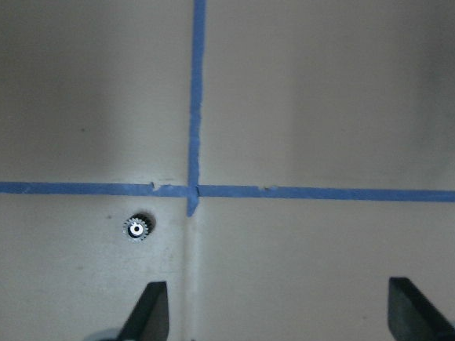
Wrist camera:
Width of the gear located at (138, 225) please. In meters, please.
0.023 meters
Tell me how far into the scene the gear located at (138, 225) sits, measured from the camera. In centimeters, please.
31.0 centimeters
